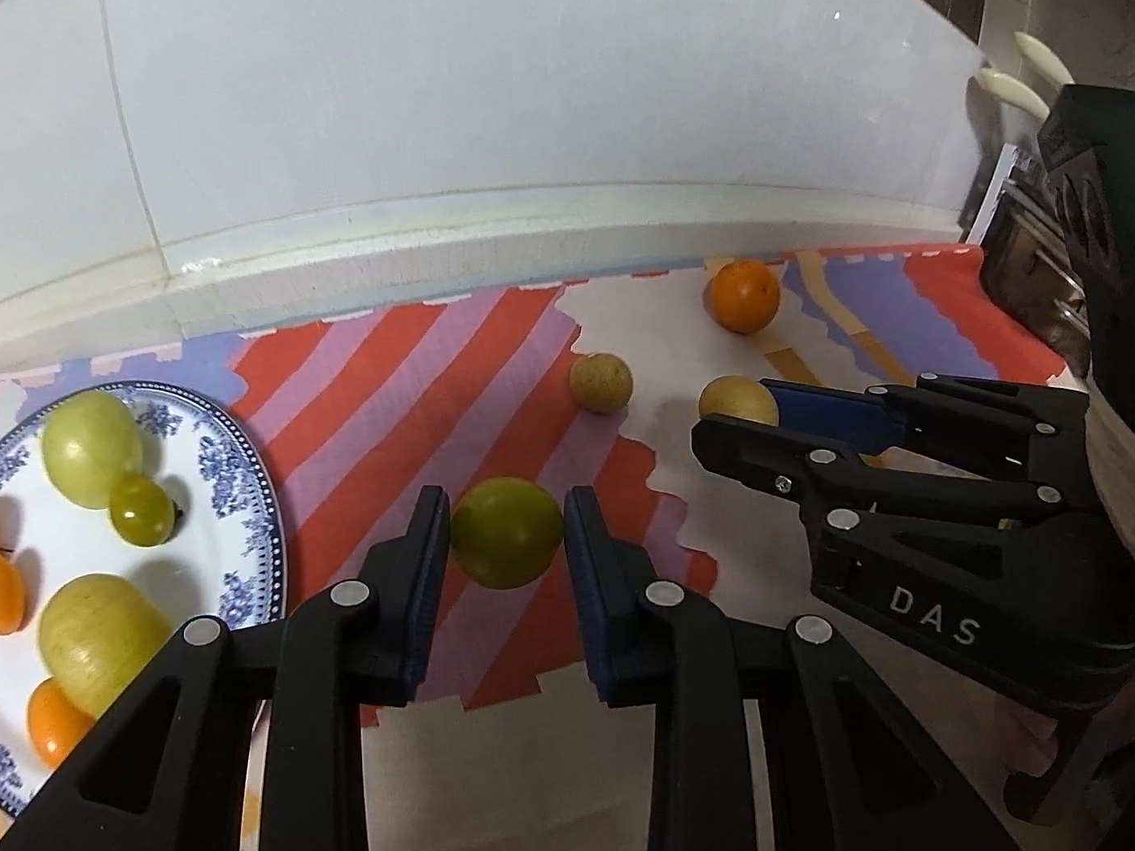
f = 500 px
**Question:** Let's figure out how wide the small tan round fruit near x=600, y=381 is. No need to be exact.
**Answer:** Approx. 3 centimetres.

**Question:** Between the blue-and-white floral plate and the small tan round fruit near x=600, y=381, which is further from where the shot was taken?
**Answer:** The small tan round fruit.

